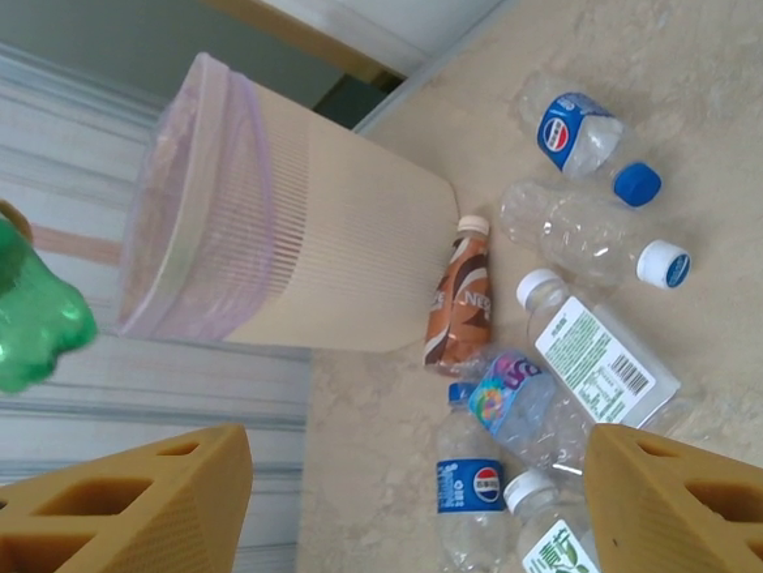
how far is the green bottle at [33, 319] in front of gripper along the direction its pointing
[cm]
about 15.2 centimetres
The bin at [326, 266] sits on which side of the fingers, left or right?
left
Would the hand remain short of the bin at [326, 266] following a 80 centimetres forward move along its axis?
nope
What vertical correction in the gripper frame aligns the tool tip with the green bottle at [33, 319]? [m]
down: 0.073 metres
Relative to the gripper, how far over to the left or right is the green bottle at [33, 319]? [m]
left: 0.201 metres
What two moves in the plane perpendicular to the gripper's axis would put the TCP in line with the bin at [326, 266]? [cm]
left: 8.3 centimetres; down: 13.8 centimetres
